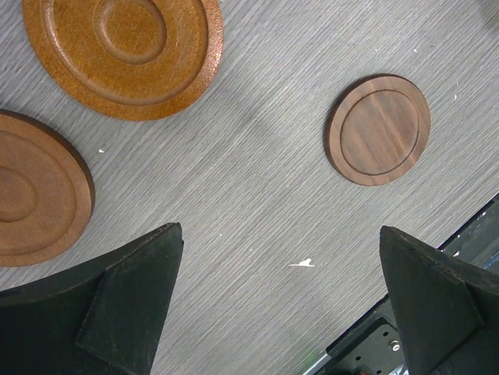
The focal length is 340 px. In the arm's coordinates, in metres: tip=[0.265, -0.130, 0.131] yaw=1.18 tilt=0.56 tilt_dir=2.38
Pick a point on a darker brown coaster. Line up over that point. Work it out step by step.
Darker brown coaster: at (24, 191)
Going straight down, the gripper lands at: (247, 160)
Gap right in the picture ~ -0.151 m
Gap up in the picture ~ -0.010 m
Picture right, in the arm's axes = (cos(yaw), sin(yaw)) = (cos(1.18), sin(1.18)) = (0.381, 0.925)
Picture up, in the arm's axes = (-sin(yaw), cos(yaw)) = (-0.925, 0.381)
Move = gap right * picture right + gap up * picture up = -0.151 * (0.381, 0.925) + (-0.010) * (-0.925, 0.381) = (-0.048, -0.143) m
Goal = tip + move = (0.265, -0.130) + (-0.048, -0.143) = (0.217, -0.273) m
Distance to move = sqrt((-0.048)**2 + (-0.143)**2) = 0.151 m
Lined up already (within 0.02 m)? 0.151 >= 0.02, so no
